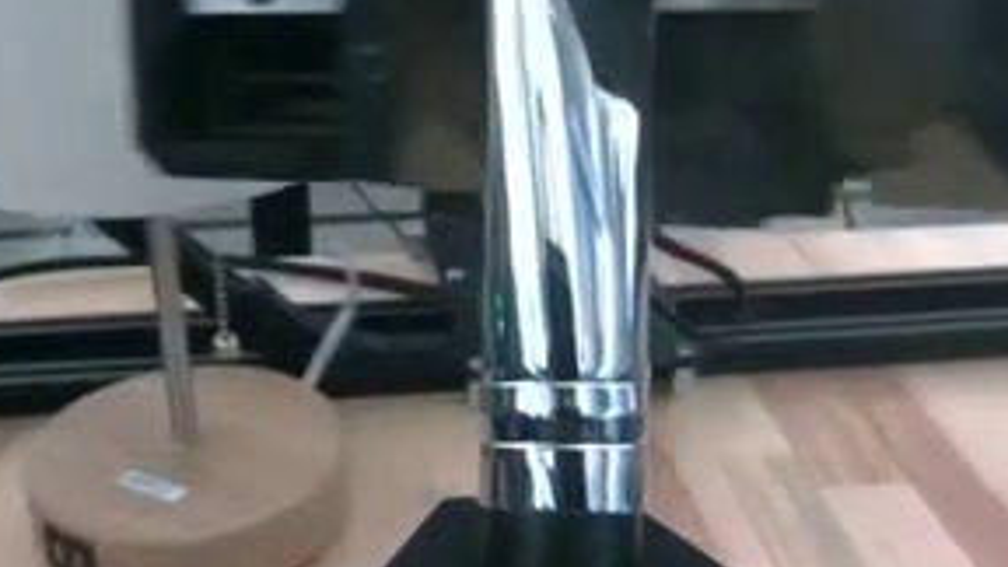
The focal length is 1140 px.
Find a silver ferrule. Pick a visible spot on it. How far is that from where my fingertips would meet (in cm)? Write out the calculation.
Where the fingertips would meet: pixel (538, 535), depth ≈ 10.9 cm
Silver ferrule: pixel (568, 159), depth ≈ 8.3 cm
Forward = object depth - fingertip depth = 8.3 - 10.9 = -2.6 cm
Right of the fingertips ≈ 0.0 cm
Down from the fingertips ≈ -3.2 cm
Distance = sqrt(forward^2 + right^2 + down^2) = sqrt((-2.6)^2 + 0.0^2 + (-3.2)^2) = 4.1 cm
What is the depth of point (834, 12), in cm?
12.9
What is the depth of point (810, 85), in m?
0.131
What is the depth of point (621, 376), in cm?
8.5
